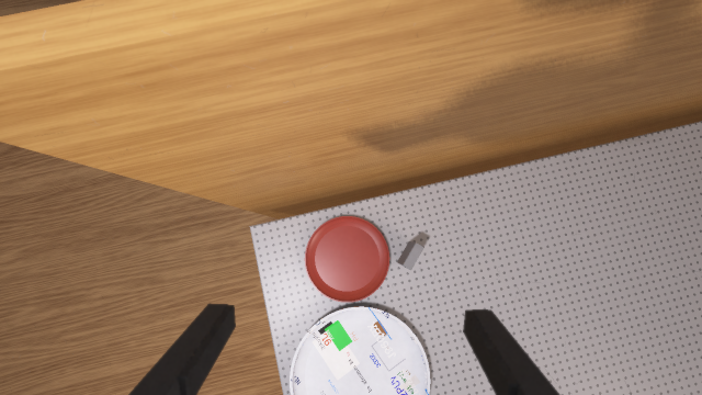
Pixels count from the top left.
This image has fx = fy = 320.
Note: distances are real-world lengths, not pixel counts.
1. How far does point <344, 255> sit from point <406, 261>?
4 inches
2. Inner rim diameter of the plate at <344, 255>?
5 inches
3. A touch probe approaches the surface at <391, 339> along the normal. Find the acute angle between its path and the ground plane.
90 deg
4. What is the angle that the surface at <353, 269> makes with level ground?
0 deg
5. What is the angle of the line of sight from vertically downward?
7 deg
